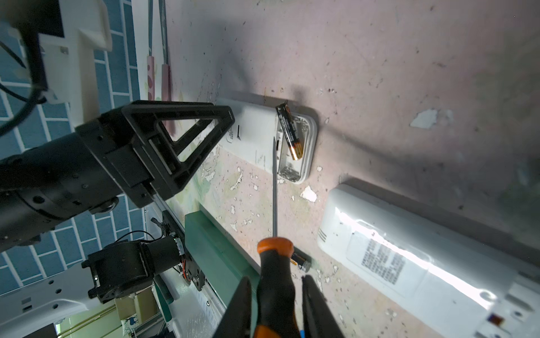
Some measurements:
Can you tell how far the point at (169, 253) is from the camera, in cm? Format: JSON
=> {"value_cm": 39}
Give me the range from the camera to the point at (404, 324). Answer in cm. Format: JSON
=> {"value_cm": 13}
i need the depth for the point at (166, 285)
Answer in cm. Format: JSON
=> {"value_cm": 61}
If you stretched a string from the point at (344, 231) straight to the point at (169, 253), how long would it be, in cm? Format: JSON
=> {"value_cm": 38}
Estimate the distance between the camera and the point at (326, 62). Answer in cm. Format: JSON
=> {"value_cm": 14}
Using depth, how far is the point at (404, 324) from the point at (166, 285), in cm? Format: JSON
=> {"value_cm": 69}
